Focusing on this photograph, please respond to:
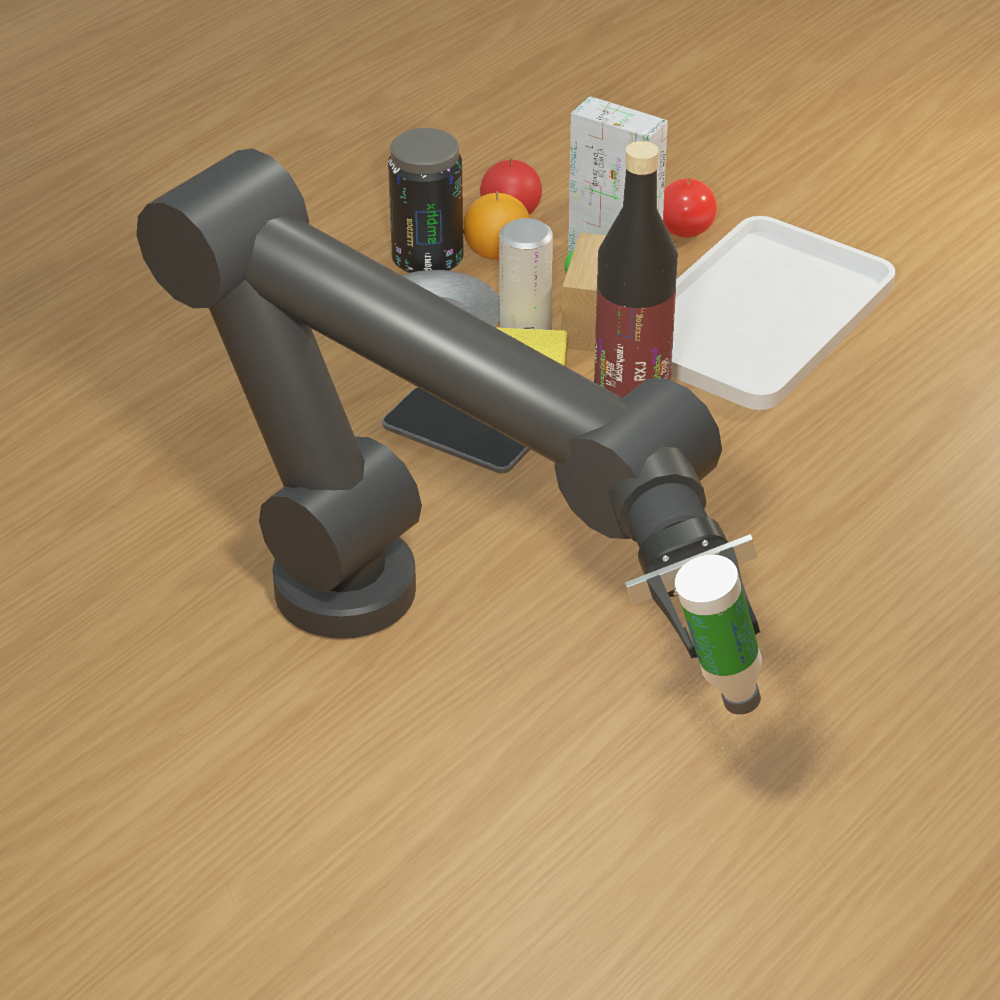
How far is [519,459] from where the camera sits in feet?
7.54

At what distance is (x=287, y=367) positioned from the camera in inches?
78.86

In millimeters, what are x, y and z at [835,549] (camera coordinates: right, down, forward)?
(312, 46, 2201)

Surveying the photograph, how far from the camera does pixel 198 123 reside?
2.78 m

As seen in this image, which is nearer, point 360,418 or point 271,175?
point 271,175

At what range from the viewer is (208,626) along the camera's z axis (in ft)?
6.97

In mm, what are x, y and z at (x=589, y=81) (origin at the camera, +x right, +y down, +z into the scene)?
(108, -504, 2848)

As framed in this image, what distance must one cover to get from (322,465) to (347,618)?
0.15m

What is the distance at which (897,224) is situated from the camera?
261.2cm

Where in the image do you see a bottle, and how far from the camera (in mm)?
[636,284], 2221 mm

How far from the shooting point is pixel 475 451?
90.54 inches

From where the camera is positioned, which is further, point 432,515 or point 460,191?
point 460,191

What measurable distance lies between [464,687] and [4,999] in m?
0.48

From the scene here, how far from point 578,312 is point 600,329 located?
0.429 feet

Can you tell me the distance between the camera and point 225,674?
2.08 meters

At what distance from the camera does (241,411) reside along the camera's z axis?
2362mm

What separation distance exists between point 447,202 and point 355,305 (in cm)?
54.7

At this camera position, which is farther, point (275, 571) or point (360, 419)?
point (360, 419)
